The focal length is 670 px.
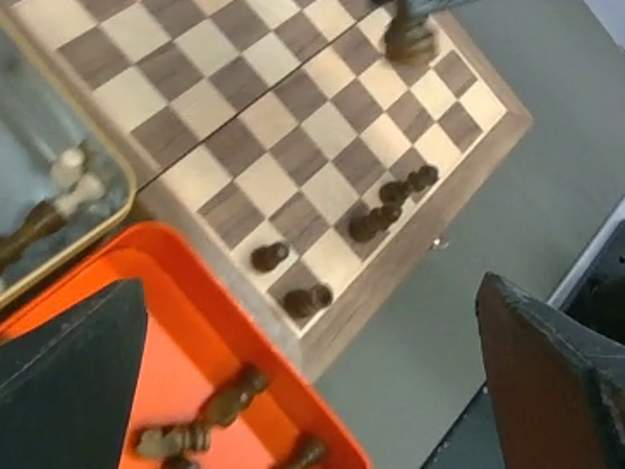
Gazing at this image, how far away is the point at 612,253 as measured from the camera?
1.779 ft

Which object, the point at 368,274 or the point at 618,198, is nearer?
the point at 368,274

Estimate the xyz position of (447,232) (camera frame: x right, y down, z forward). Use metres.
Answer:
(0.096, -0.001, 0.481)

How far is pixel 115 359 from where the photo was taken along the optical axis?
12.8cm

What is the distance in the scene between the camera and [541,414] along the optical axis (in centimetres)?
10.8

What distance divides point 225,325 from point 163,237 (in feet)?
0.196

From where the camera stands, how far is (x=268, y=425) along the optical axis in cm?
38.2

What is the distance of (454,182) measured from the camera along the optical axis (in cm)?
46.5

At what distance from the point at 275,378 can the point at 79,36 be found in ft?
0.713

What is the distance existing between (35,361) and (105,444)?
0.106 feet

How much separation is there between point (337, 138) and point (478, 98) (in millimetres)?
134

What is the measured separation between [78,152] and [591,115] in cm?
45.0

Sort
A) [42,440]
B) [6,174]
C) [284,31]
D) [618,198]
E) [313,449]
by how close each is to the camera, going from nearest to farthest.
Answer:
[42,440] < [6,174] < [313,449] < [284,31] < [618,198]

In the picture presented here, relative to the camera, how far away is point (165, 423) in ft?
1.174

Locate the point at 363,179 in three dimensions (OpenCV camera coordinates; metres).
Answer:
(0.032, -0.035, 0.430)

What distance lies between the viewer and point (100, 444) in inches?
4.71

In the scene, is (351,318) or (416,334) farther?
(416,334)

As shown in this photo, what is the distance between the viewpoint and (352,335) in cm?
39.8

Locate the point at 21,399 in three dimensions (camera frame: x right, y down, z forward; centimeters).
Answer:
(-3.8, 2.2, 8.8)

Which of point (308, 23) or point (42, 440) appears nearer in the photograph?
point (42, 440)

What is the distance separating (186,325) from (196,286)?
0.105 feet

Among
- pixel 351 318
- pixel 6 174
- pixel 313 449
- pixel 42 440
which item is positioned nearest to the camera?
pixel 42 440

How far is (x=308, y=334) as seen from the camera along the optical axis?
1.260ft
